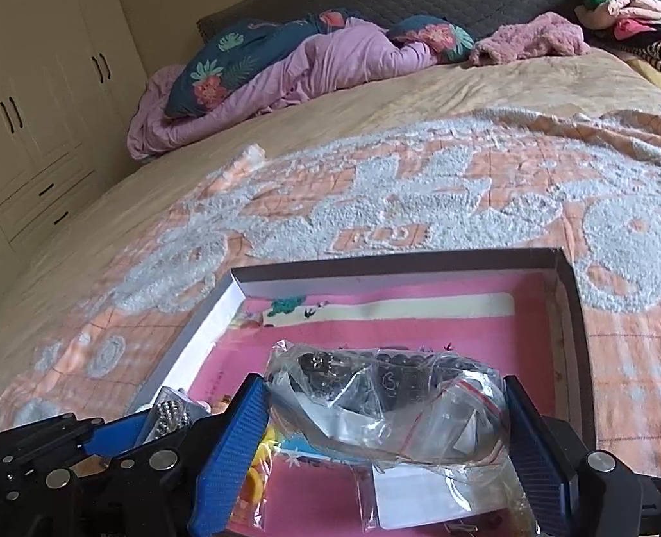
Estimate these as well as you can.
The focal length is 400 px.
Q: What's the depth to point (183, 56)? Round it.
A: ~2.35 m
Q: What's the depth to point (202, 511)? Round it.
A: ~0.07 m
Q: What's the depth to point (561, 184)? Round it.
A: ~0.39 m
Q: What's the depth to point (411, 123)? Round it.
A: ~0.74 m
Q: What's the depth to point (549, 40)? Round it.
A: ~1.00 m
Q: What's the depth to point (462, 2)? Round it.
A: ~1.48 m
